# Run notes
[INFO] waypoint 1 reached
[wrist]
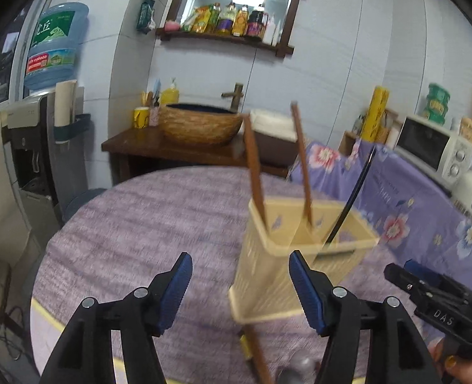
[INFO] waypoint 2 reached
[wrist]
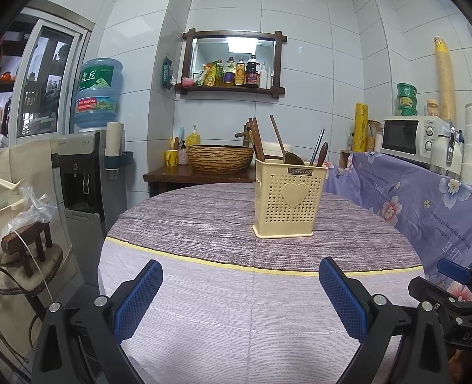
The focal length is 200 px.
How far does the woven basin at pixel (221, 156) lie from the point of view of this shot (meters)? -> 0.964
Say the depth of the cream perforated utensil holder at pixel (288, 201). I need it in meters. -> 0.370
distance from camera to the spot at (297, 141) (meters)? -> 1.342
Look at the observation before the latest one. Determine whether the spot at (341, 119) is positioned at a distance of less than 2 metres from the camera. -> yes
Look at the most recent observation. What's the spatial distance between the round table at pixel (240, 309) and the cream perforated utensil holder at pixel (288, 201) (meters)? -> 0.227
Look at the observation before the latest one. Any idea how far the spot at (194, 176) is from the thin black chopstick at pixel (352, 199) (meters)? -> 0.417
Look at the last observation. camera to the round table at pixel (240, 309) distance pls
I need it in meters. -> 0.208
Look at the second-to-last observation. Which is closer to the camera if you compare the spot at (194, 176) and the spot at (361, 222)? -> spot at (361, 222)
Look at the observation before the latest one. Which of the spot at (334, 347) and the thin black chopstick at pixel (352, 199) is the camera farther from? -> thin black chopstick at pixel (352, 199)
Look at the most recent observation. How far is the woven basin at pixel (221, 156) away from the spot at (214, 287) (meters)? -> 0.784
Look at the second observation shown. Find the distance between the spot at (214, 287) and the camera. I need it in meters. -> 0.244
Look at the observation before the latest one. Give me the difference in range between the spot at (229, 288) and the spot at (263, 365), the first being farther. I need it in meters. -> 0.101
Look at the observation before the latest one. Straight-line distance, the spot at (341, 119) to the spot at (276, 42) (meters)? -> 0.636
